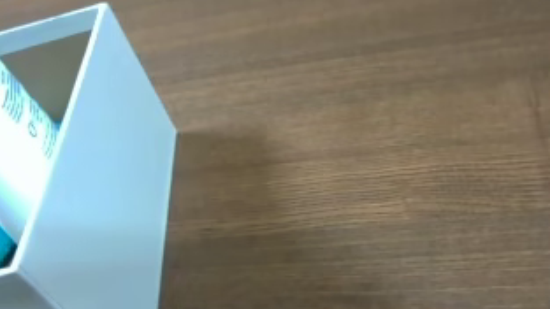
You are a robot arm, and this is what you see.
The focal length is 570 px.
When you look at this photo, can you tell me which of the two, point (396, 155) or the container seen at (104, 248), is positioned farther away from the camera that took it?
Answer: point (396, 155)
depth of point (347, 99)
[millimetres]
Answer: 375
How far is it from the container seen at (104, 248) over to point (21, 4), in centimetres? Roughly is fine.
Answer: 49
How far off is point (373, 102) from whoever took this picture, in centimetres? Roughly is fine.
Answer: 37
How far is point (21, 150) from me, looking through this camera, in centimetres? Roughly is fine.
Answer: 25
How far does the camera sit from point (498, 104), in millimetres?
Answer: 332
